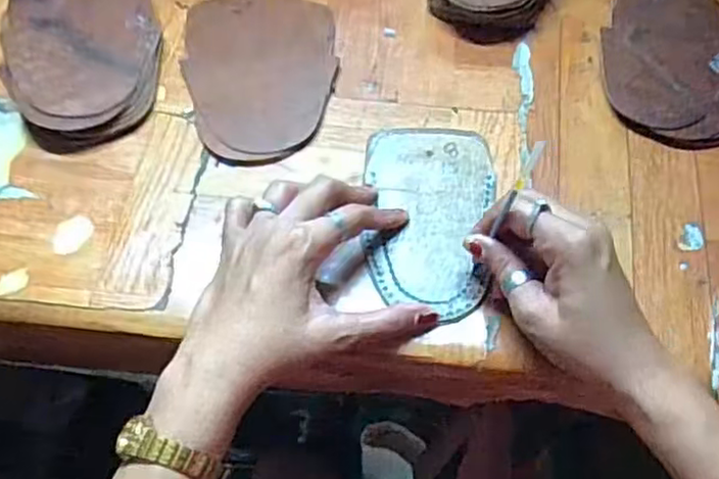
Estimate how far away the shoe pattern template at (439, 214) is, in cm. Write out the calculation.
Opposite edges: (441, 128), (441, 323)
Actual size ≈ 12.9 cm
Size in the image = 323 − 128 = 195 px
Focal length ≈ 680 px
Distance from the camera = focal length × actual size ÷ size in the image = 680 × 12.9 ÷ 195 = 45.0 cm
